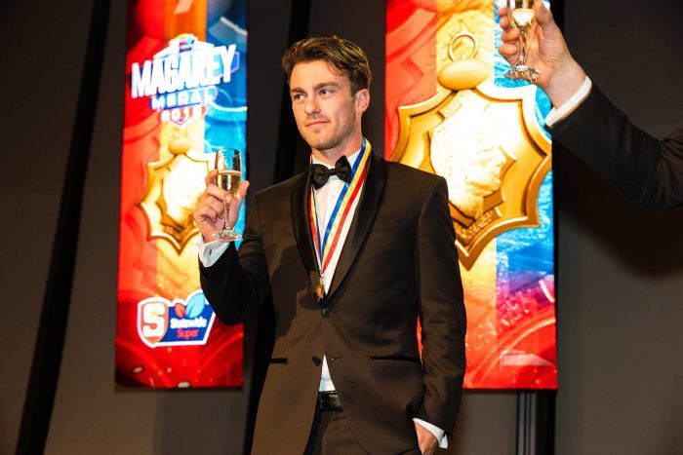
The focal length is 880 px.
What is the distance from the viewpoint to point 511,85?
3.67 metres

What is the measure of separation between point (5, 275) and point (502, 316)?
10.3 ft

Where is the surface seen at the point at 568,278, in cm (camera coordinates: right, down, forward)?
(97, 22, 377)

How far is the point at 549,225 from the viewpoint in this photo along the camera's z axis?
3.56m

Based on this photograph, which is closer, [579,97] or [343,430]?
[579,97]

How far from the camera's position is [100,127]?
5.16 meters

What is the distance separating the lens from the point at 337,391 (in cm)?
232

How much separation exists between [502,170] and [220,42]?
5.44 ft

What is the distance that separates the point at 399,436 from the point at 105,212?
3.18 meters

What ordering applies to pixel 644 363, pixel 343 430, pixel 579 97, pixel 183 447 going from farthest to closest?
1. pixel 183 447
2. pixel 644 363
3. pixel 343 430
4. pixel 579 97

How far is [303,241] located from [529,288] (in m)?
1.37

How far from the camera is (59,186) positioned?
17.0ft

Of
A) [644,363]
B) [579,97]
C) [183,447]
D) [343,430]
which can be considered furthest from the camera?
[183,447]

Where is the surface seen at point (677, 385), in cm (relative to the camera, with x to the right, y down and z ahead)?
(133, 63, 347)

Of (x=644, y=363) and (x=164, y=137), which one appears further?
(x=164, y=137)

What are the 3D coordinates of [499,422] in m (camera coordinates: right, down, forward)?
(0.67, 0.84, 3.75)

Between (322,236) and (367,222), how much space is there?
0.14 m

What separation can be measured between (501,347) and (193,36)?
88.9 inches

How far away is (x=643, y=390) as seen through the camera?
3.52 metres

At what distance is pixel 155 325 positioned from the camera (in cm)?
446

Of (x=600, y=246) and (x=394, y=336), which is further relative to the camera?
(x=600, y=246)

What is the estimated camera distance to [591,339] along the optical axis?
12.1ft

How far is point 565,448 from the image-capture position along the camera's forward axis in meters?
3.65
